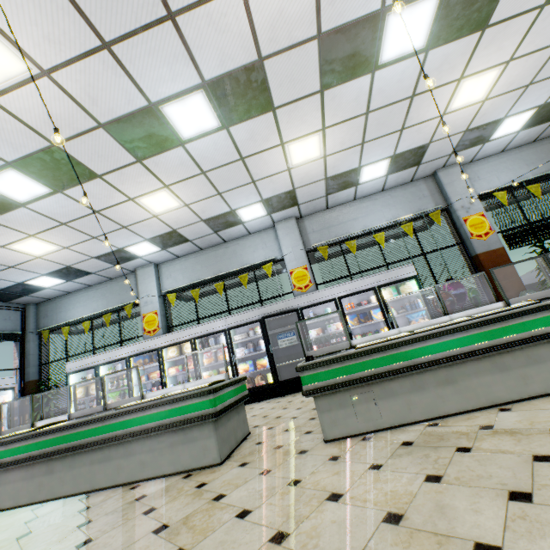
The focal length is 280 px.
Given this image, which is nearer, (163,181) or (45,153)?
(45,153)

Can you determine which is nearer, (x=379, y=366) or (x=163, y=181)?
(x=379, y=366)

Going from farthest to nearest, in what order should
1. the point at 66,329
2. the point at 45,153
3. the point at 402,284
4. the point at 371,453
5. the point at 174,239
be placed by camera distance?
the point at 66,329
the point at 174,239
the point at 402,284
the point at 45,153
the point at 371,453

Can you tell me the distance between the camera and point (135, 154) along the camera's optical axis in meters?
5.03

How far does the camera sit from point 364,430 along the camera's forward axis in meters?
2.75

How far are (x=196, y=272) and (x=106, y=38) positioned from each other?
669 centimetres

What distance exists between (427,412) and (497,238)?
7.02 metres

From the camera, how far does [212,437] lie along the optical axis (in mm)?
3029

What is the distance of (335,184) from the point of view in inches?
301

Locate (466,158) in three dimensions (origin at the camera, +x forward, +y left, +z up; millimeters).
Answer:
(8062, -5606, 3414)

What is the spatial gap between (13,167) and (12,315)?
7.70 meters

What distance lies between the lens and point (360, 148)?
6.44 meters

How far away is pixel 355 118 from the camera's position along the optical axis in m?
5.52

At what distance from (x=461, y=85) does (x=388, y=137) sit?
1.51 meters

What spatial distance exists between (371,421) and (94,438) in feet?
10.3

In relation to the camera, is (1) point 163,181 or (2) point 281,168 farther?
(2) point 281,168

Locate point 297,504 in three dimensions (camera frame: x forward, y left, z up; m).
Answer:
(1.81, -0.15, -1.50)

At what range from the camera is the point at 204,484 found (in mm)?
2543

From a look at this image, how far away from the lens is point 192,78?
4.01 meters

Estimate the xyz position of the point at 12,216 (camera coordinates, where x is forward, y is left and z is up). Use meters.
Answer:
(5.75, 5.49, 1.23)

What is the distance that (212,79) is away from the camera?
4098 mm

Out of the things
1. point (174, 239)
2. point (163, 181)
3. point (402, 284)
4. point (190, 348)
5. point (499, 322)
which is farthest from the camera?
point (174, 239)

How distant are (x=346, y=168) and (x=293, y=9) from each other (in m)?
3.97
